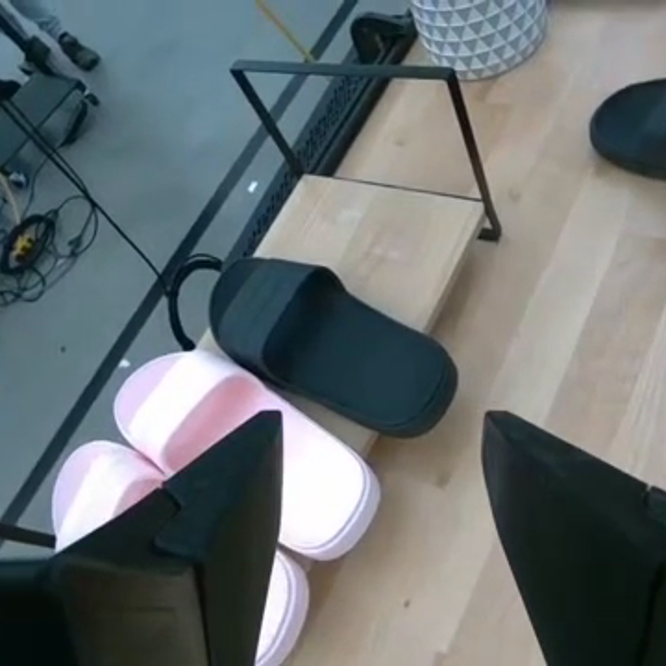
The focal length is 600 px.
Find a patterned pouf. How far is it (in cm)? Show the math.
Position in the image: (480, 34)
Edge pixels: (420, 39), (542, 39)
Size in the image = 542 − 420 = 122 px
True size ≈ 12.4 cm
Depth = focal length × true size / size in the image = 600 × 12.4 / 122 = 61.0 cm
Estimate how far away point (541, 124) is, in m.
0.574
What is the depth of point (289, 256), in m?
0.556
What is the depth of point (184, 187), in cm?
222.9
